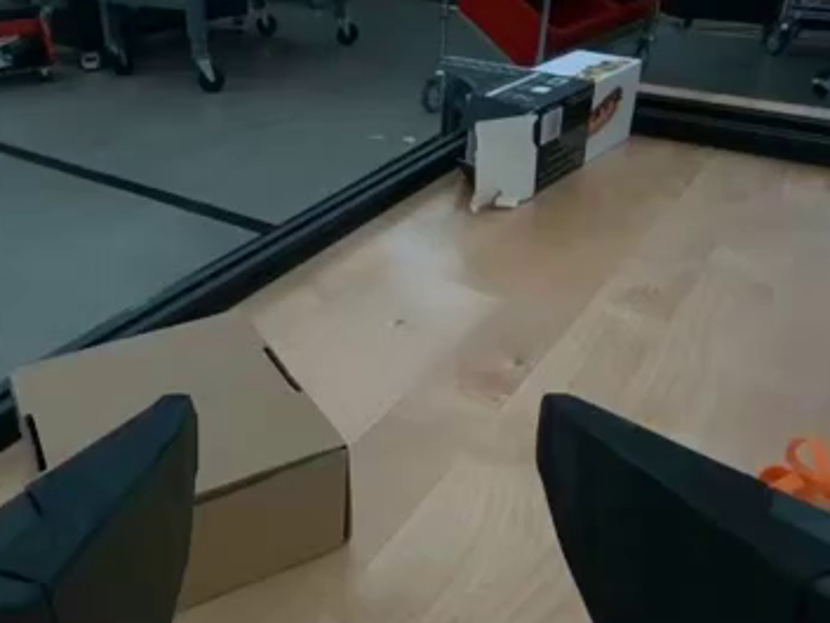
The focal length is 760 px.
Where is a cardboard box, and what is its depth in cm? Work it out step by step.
Position in the image: (614, 71)
Edge pixels: (580, 49), (626, 136)
Apparent size = sqrt((626 - 580)^2 + (136 - 49)^2) = 98 px
Actual size: about 8.7 cm
Distance from the camera = focal length * actual size / apparent size = 760 * 8.7 / 98 = 67.5 cm
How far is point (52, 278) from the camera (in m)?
1.993
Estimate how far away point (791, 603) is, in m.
0.060
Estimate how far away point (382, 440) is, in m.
0.348
